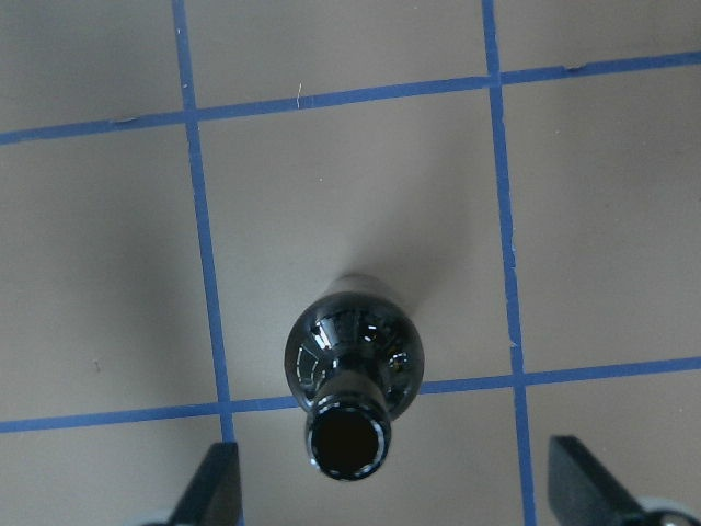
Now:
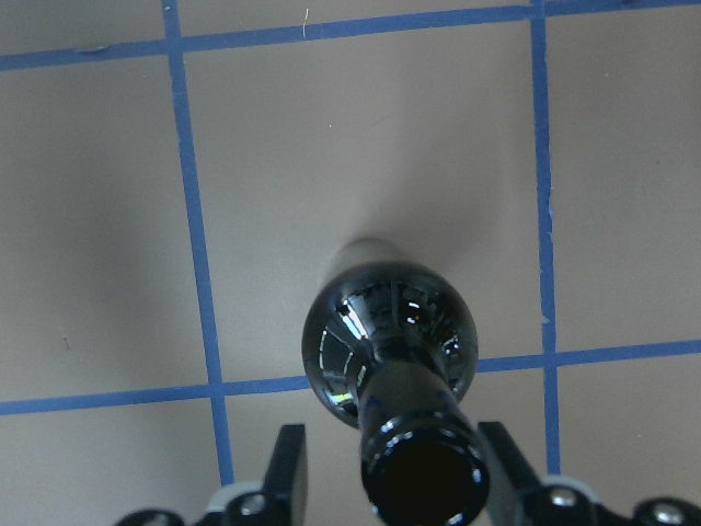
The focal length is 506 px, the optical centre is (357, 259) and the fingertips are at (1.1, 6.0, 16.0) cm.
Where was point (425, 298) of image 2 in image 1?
[381, 322]
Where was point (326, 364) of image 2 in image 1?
[302, 375]
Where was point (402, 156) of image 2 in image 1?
[383, 203]
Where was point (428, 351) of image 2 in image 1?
[377, 362]
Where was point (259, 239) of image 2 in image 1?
[261, 276]
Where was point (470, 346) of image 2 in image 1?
[416, 361]
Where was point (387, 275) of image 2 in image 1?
[353, 303]
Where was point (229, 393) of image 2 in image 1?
[236, 411]
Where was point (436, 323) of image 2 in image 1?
[388, 342]
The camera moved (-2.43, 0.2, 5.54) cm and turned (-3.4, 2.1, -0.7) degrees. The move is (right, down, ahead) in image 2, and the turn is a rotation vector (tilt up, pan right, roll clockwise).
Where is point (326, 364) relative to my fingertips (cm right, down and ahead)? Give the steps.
In image 1: (302, 375)
Lens distortion: small
Without the rotation = (302, 375) rotated by (3.4, -2.1, 0.7) degrees = (283, 343)
Disparity in x = 283 − 326 = -43 px
Pixels from centre = 283 − 357 = -74 px
Depth = (focal length × move right − pixels from centre × move ahead) / disparity = (506 × (-2.43) − (-74) × 5.54) / (-43) = (-1229.58 − (-409.96)) / (-43) = -819.62 / (-43) = 19.1 cm
Right of the camera = (x − centre x) × depth / focal length = (326 − 357) × 19.1 / 506 = -1.2 cm
Down from the camera = (y − centre y) × depth / focal length = (364 − 259) × 19.1 / 506 = 4.0 cm
From the fingertips = (right, down, depth) − fingertips = (-1.2, 4.0, 19.1) − (1.1, 6.0, 16.0) = (-2.3, -2.0, 3.1) cm
If I closed now, would that point be between the fingertips? no
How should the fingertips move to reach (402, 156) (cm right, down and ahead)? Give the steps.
In image 1: (383, 203)
Lens distortion: small
Without the rotation = (383, 203) rotated by (3.4, -2.1, 0.7) degrees = (365, 173)
Disparity in x = 365 − 402 = -37 px
Pixels from centre = 365 − 357 = 8 px
Depth = (focal length × move right − pixels from centre × move ahead) / disparity = (506 × (-2.43) − 8 × 5.54) / (-37) = (-1229.58 − 44.32) / (-37) = -1273.9 / (-37) = 34.4 cm
Right of the camera = (x − centre x) × depth / focal length = (402 − 357) × 34.4 / 506 = 3.1 cm
Down from the camera = (y − centre y) × depth / focal length = (156 − 259) × 34.4 / 506 = -7.0 cm
From the fingertips = (right, down, depth) − fingertips = (3.1, -7.0, 34.4) − (1.1, 6.0, 16.0) = (2.0, -13.0, 18.4) cm
If I closed now, would that point be between the fingertips? no
